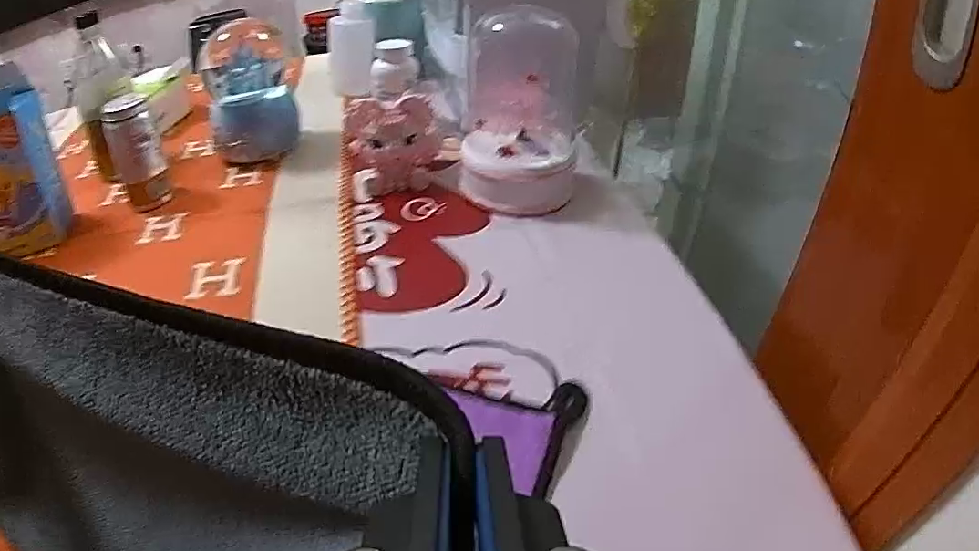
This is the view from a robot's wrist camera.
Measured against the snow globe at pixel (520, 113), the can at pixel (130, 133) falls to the left in the image.
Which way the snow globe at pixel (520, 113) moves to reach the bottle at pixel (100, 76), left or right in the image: left.
